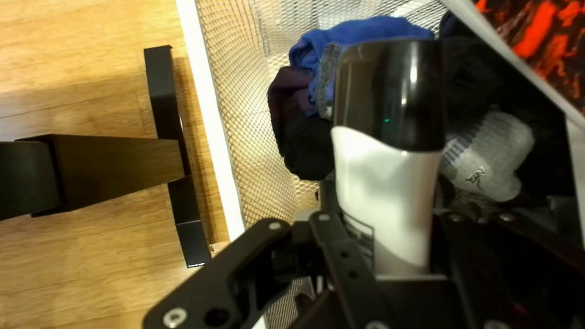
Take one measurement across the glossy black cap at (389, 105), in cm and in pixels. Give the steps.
Actual span ≈ 3.5 cm
Edges: (389, 40), (389, 145)
Span in pixels = 145 − 40 = 105 px
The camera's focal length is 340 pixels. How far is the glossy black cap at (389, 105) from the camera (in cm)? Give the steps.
Distance = focal length × actual span / span in pixels = 340 × 3.5 / 105 = 11.3 cm
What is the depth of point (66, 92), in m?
1.087
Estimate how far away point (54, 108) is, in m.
1.092
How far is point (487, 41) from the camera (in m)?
0.155
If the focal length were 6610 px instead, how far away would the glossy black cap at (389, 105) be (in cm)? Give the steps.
Distance = focal length × actual span / span in pixels = 6610 × 3.5 / 105 = 220.3 cm
